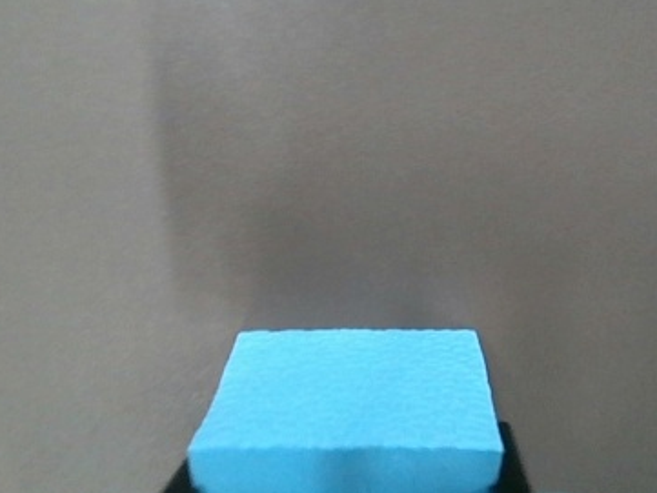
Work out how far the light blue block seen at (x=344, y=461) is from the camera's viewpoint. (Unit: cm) 13 cm
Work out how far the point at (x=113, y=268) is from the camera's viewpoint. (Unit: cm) 18 cm
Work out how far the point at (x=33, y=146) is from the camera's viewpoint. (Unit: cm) 18 cm
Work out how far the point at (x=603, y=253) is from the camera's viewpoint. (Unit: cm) 17 cm
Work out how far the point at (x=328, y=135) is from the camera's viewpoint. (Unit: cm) 17 cm
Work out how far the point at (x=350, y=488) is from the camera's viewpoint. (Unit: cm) 13 cm
